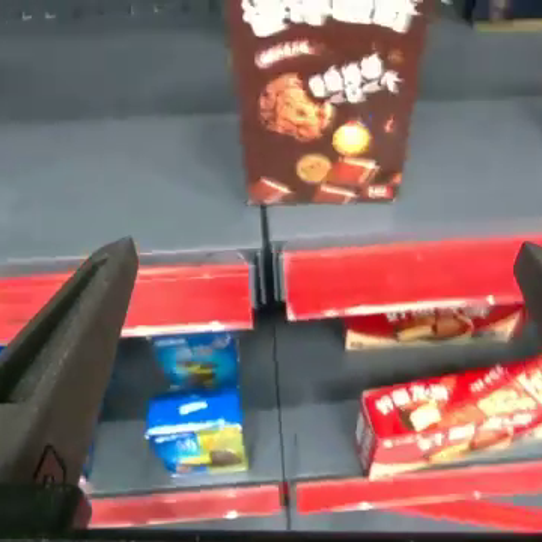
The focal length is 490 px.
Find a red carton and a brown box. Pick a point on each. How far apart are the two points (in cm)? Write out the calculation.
Red carton: pixel (432, 420), depth ≈ 51.0 cm
Brown box: pixel (324, 53), depth ≈ 24.3 cm
Gap across the image ≈ 29.3 cm
Depth gap = 51.0 - 24.3 = 26.7 cm
Straight-line distance = √(gap across the image² + depth gap²) = √(29.3² + 26.7²) = 39.6 cm
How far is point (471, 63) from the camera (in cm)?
41.7
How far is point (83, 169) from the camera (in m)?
0.332
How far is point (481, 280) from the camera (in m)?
0.292
